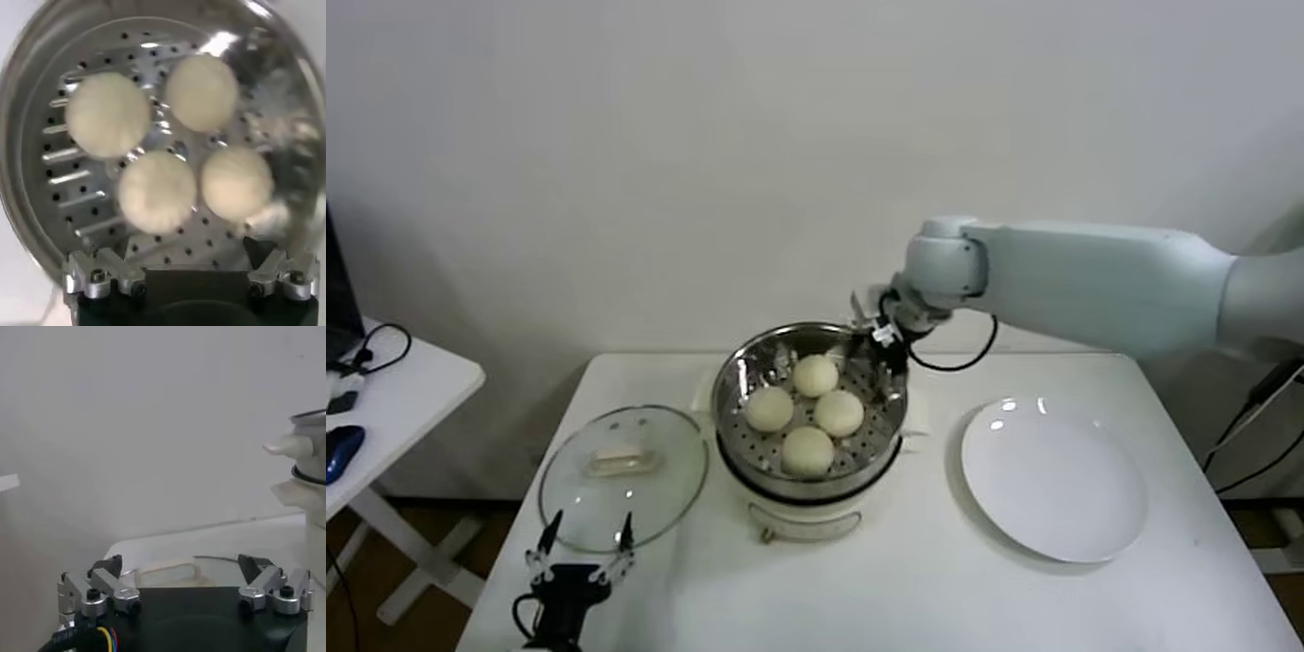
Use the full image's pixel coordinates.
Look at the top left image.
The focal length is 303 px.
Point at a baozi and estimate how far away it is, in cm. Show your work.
Position in the image: (156, 190)
Opposite edges: (132, 223), (184, 161)
Size in the image = sqrt((184 - 132)^2 + (223 - 161)^2) = 81 px
Real size ≈ 7.3 cm
Distance from the camera = focal length * real size / size in the image = 303 * 7.3 / 81 = 27.3 cm
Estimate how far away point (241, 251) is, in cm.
32.1
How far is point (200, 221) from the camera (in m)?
0.311
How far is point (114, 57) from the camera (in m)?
0.301
